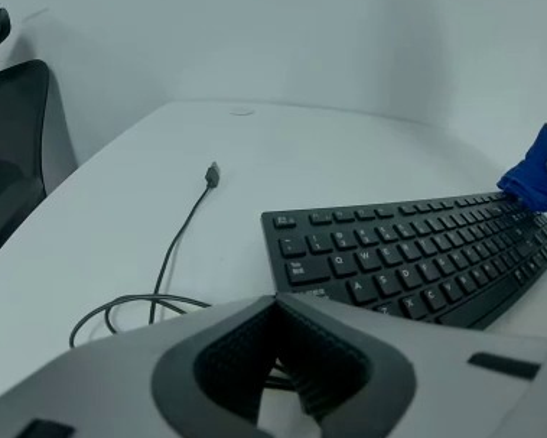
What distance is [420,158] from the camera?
0.330 m

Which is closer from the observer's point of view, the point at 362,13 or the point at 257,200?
the point at 257,200

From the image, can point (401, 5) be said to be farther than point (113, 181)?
Yes

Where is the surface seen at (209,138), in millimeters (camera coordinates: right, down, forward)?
(-102, -127, 323)

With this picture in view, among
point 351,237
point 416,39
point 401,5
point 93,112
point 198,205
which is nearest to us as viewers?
point 351,237

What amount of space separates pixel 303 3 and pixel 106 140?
67.0cm

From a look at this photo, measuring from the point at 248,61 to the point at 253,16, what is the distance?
0.106 metres

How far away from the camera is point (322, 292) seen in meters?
0.134

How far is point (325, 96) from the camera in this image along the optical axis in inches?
19.39

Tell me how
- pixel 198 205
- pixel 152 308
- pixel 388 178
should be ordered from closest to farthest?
pixel 152 308 < pixel 198 205 < pixel 388 178

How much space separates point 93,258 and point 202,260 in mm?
91

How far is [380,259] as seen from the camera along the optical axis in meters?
0.140

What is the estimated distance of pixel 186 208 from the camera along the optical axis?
7.88 inches

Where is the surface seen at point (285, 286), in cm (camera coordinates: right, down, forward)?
(0.7, 4.2, 13.5)

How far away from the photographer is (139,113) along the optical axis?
502 millimetres

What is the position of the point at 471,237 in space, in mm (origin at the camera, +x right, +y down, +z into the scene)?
(174, 22, 155)

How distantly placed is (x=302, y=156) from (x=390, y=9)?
1.544ft

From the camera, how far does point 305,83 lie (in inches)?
18.56

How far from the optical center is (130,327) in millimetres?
117

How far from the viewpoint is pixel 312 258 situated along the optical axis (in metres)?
0.138

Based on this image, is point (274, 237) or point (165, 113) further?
point (165, 113)

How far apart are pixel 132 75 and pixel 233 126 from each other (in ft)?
1.184

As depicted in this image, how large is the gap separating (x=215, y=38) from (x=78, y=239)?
19.59 inches
